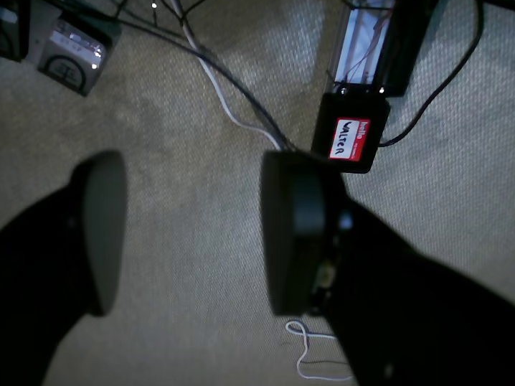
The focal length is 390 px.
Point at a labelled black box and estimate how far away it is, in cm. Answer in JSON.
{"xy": [352, 136], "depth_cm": 60.0}
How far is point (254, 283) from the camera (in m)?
0.907
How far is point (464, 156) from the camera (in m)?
0.718
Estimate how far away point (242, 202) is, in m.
0.789
